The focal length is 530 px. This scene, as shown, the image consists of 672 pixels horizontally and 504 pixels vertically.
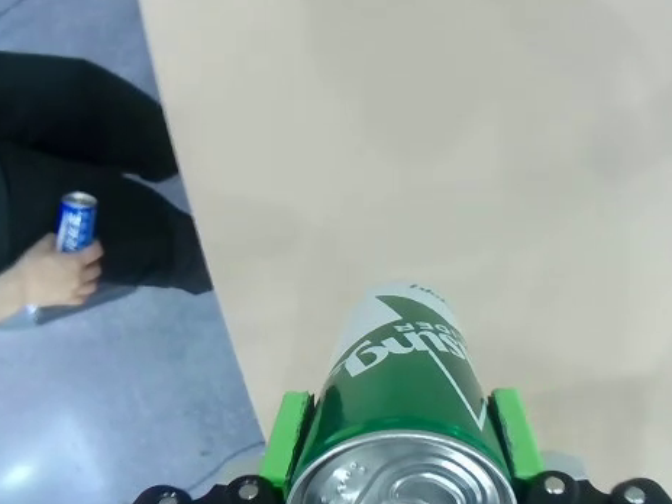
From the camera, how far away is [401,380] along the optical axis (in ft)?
0.398

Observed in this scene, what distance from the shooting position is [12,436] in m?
1.792

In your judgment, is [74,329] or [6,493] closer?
[74,329]

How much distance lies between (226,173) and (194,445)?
4.516 feet

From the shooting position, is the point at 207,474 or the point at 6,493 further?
the point at 6,493

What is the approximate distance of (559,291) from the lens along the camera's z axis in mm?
439

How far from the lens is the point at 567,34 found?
0.392m

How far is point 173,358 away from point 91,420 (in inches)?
18.84

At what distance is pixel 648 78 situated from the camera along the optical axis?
1.261 feet

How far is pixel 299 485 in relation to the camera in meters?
0.103

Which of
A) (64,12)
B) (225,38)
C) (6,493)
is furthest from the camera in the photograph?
(6,493)

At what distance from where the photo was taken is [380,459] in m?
0.102

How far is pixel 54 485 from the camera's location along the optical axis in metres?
1.803

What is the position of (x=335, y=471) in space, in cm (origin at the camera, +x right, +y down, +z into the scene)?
(0.0, 4.6, 10.3)

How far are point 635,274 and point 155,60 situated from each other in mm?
492

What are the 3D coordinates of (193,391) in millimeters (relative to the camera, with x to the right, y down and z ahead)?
(-446, 429, 1553)

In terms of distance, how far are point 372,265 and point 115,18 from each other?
1346mm

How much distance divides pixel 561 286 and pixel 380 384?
0.369m

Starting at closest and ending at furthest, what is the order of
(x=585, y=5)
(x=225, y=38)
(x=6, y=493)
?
1. (x=585, y=5)
2. (x=225, y=38)
3. (x=6, y=493)

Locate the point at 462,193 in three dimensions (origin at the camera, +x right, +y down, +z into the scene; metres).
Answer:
(0.108, -0.051, 0.439)

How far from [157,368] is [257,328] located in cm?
120.4

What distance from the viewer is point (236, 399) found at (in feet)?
4.999

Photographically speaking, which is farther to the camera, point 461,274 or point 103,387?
point 103,387
